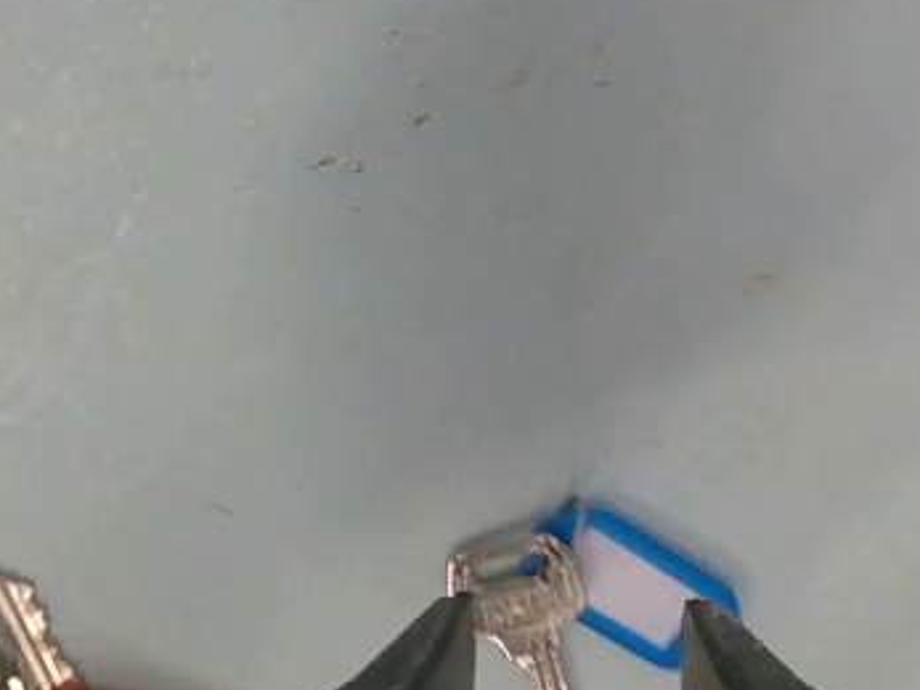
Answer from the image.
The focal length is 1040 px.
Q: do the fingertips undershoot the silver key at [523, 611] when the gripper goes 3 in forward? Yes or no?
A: No
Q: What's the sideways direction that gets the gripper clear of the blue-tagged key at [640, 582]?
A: Left
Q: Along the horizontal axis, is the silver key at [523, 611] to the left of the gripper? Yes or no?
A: Yes
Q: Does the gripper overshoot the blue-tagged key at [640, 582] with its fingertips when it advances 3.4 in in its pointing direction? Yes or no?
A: Yes
